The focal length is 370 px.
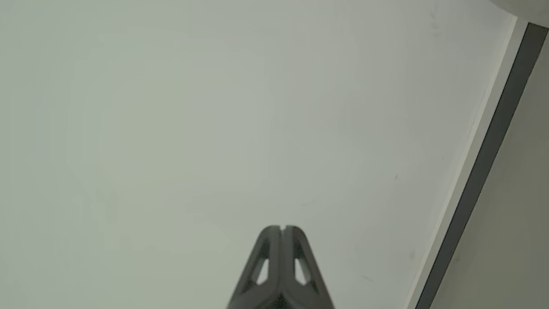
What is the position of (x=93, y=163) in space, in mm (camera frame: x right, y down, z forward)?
(-342, 19, 704)

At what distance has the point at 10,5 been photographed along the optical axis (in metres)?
0.594

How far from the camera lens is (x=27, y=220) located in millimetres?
744

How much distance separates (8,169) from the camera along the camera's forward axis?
69.9 centimetres

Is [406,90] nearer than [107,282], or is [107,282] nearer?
[406,90]

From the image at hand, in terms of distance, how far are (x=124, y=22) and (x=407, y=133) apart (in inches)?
20.52

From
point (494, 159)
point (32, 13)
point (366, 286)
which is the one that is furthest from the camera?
point (366, 286)

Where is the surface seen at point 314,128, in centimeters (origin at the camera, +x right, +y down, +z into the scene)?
(7.2, -4.8, 69.2)

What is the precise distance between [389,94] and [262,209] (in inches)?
13.03

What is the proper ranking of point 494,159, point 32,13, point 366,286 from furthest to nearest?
point 366,286 > point 494,159 > point 32,13

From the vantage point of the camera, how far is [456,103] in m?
0.684

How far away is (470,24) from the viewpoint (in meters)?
0.631

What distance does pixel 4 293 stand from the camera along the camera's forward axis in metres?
0.813

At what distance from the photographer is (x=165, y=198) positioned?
0.741 meters

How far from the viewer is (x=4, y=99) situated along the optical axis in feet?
2.130

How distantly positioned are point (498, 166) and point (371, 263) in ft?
1.108

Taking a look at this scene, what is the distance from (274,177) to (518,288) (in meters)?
0.499

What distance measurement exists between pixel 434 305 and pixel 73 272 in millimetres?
877

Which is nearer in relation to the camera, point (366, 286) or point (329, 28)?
point (329, 28)

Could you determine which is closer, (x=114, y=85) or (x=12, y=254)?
(x=114, y=85)

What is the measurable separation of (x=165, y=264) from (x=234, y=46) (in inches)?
19.33

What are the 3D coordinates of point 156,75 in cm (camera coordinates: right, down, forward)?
(-19.7, -13.0, 64.6)

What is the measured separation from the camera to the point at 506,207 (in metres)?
0.678
